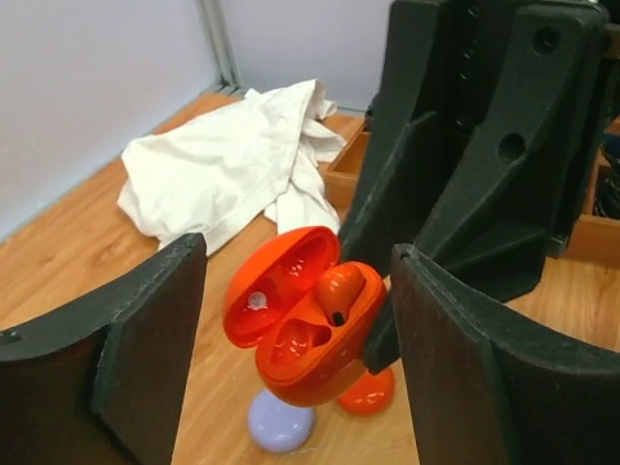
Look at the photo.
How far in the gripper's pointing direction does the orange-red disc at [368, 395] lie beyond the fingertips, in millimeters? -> 39 mm
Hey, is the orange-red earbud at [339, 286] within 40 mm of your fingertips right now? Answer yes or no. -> yes
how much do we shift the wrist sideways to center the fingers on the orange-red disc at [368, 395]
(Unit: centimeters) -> right 5.2 cm
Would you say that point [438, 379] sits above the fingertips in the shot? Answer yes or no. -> no
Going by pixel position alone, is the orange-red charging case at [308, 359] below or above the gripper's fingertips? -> below
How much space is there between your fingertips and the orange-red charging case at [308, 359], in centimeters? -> 3.2 cm
